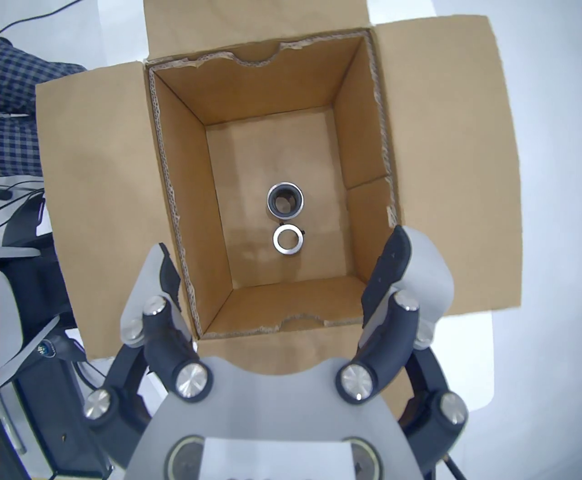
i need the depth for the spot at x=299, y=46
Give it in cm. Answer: 21.3 cm
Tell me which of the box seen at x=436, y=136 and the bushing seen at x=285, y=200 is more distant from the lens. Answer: The bushing
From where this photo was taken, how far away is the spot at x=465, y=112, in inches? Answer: 7.6 in
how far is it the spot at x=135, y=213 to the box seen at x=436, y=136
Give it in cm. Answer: 30.9 cm
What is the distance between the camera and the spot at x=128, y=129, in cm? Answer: 21.1 cm
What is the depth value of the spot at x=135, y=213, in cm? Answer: 21.8 cm
